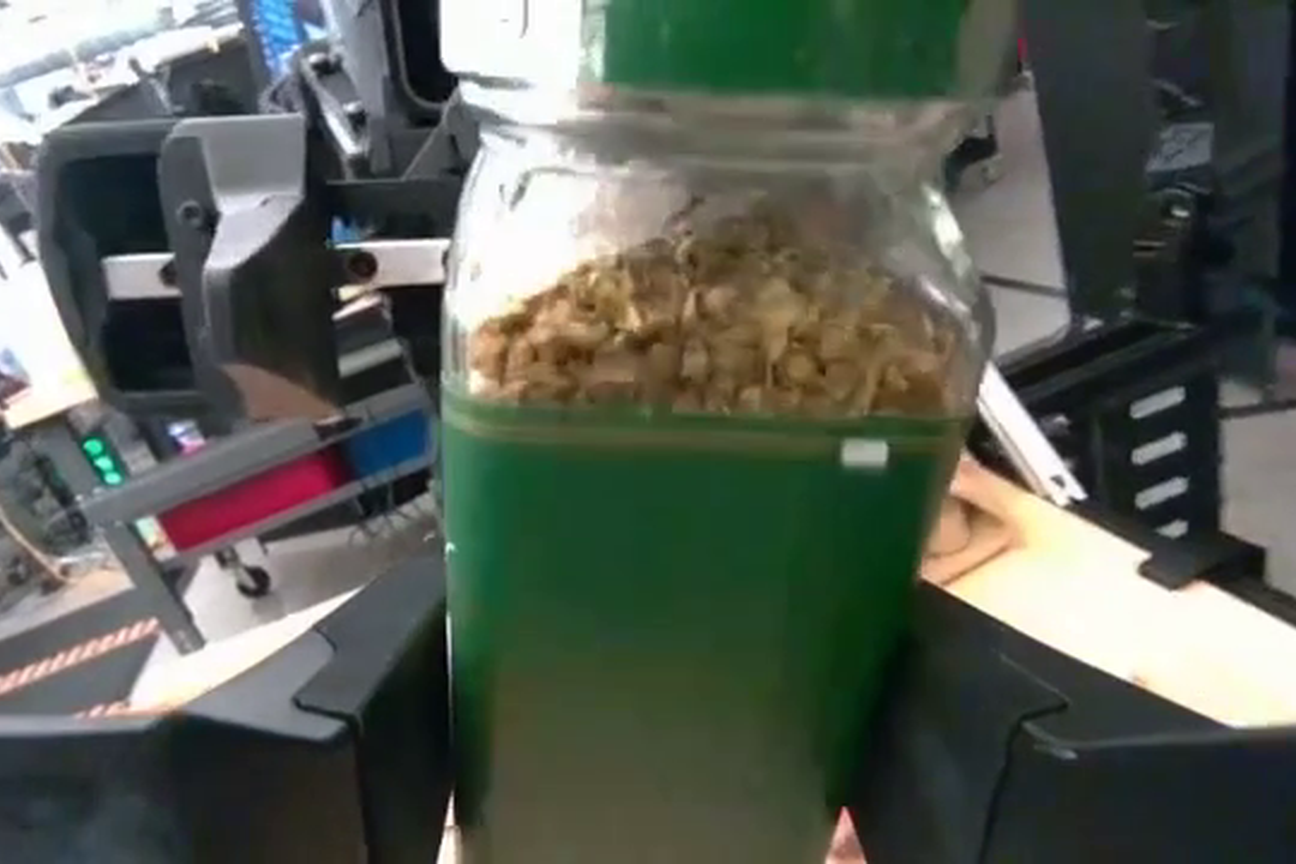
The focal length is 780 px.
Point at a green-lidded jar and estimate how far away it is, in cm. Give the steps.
Pixel: (718, 322)
Opposite edges: (442, 432), (961, 432)
Span in pixels = 961 - 442 = 519 px
Real span: about 4.2 cm
Depth = focal length * real span / span in pixels = 780 * 4.2 / 519 = 6.3 cm
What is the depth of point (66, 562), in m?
3.969
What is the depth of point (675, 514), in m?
0.063
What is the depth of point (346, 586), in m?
2.653
